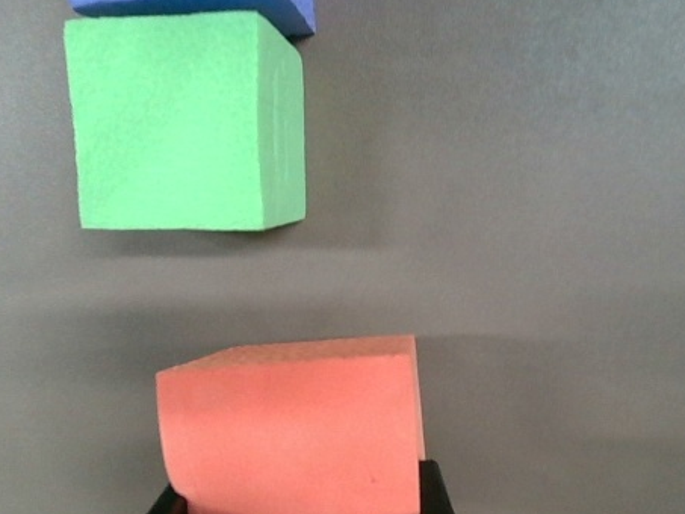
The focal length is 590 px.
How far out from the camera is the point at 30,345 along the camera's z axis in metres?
0.246

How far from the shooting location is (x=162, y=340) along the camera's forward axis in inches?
9.30

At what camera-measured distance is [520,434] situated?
0.721ft

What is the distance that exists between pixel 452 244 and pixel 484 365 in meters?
0.047

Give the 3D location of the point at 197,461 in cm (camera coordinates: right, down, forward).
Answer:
(-3.2, 4.5, 12.8)

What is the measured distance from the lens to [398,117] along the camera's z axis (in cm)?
21.3

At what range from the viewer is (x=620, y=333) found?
8.24 inches

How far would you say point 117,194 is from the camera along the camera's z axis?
0.543ft

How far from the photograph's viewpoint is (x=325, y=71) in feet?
0.705

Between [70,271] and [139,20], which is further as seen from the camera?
[70,271]

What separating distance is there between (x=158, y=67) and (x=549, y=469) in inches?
7.65

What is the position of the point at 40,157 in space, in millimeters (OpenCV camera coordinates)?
(-121, -40, 236)

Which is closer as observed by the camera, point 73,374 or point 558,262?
point 558,262

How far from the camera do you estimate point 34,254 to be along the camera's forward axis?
24.1 cm

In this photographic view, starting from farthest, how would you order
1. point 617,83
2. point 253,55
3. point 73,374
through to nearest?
point 73,374 → point 617,83 → point 253,55

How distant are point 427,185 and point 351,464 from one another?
0.389 ft

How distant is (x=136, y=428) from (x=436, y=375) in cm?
12.6

